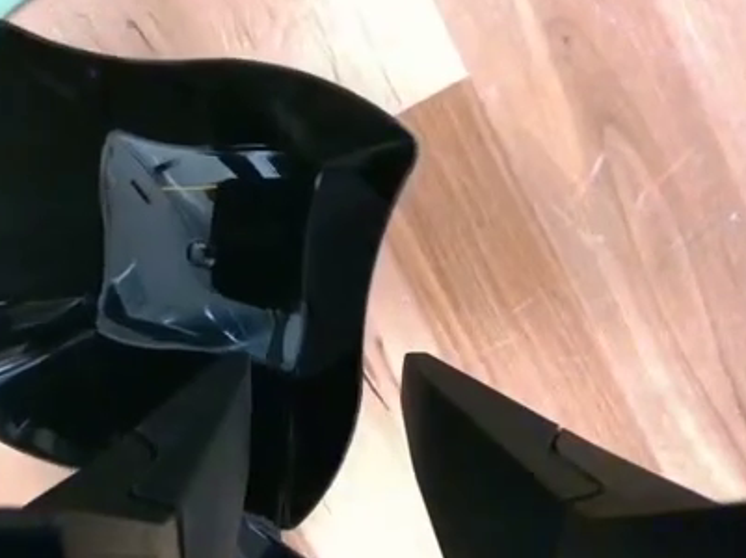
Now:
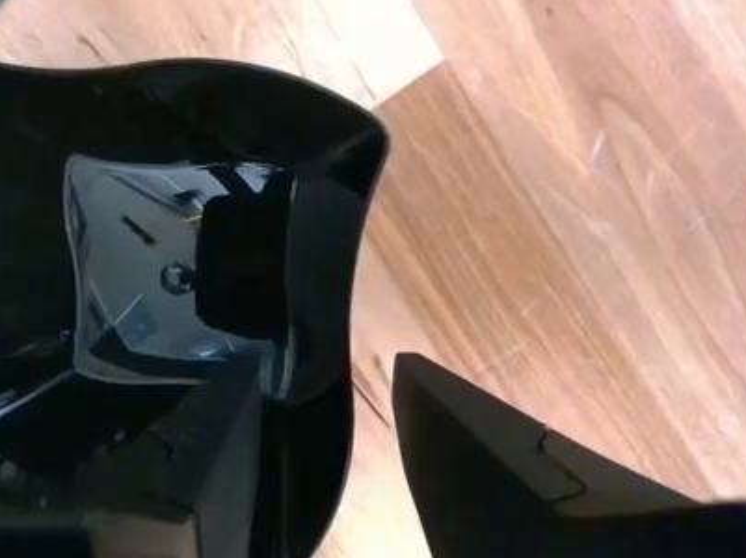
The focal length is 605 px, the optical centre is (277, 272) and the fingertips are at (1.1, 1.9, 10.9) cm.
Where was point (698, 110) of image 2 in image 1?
[688, 142]
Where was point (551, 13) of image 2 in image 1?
[567, 42]
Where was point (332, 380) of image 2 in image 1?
[340, 354]
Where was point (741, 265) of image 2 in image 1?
[711, 283]
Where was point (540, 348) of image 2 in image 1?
[528, 344]
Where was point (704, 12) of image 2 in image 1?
[703, 54]
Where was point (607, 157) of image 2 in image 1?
[604, 177]
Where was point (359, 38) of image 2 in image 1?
[392, 47]
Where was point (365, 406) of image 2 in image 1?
[366, 385]
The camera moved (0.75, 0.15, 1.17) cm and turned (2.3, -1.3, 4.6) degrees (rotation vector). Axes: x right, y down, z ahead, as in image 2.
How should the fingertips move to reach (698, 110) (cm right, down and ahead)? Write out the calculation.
Same point in image 1: (688, 142)
Lens distortion: small
With the camera's turn undone = (688, 142) rotated by (-2.3, 1.3, -4.6) degrees = (694, 132)
Parallax in y = 132 - 110 = 22 px
Pixels from centre = 132 - 272 = -140 px
Depth = (focal length × move down - pixels from centre × move ahead) / parallax = (605 × 0.15 - (-140) × 1.17) / 22 = (90.75 - (-163.8)) / 22 = 254.55 / 22 = 11.6 cm
Right of the camera = (x - centre x) × depth / focal length = (698 - 277) × 11.6 / 605 = 8.1 cm
Down from the camera = (y - centre y) × depth / focal length = (110 - 272) × 11.6 / 605 = -3.1 cm
From the fingertips = (right, down, depth) - fingertips = (8.1, -3.1, 11.6) - (1.1, 1.9, 10.9) = (7.0, -5.0, 0.7) cm
Between the fingers? no
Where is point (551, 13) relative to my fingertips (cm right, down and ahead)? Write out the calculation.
Same point in image 1: (567, 42)
Lens distortion: small
With the camera's turn undone = (567, 42) rotated by (-2.3, 1.3, -4.6) degrees = (561, 44)
Parallax in y = 44 - 13 = 31 px
Pixels from centre = 44 - 272 = -228 px
Depth = (focal length × move down - pixels from centre × move ahead) / parallax = (605 × 0.15 - (-228) × 1.17) / 31 = (90.75 - (-266.76)) / 31 = 357.51 / 31 = 11.5 cm
Right of the camera = (x - centre x) × depth / focal length = (551 - 277) × 11.5 / 605 = 5.2 cm
Down from the camera = (y - centre y) × depth / focal length = (13 - 272) × 11.5 / 605 = -4.9 cm
From the fingertips = (right, down, depth) - fingertips = (5.2, -4.9, 11.5) - (1.1, 1.9, 10.9) = (4.1, -6.8, 0.6) cm
Between the fingers? no
